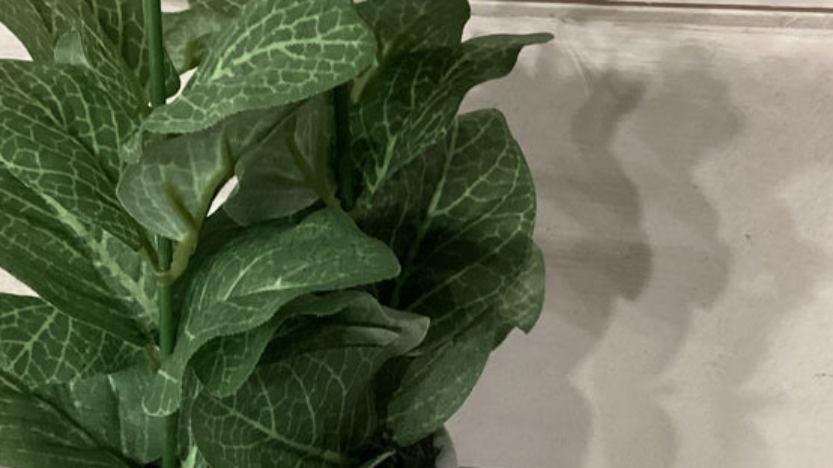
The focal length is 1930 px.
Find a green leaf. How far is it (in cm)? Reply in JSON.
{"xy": [456, 261], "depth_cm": 44.0}
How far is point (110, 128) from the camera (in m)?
0.392
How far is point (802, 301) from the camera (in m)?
0.572
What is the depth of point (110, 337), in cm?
42.5
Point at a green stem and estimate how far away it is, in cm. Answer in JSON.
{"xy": [164, 243], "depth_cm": 40.6}
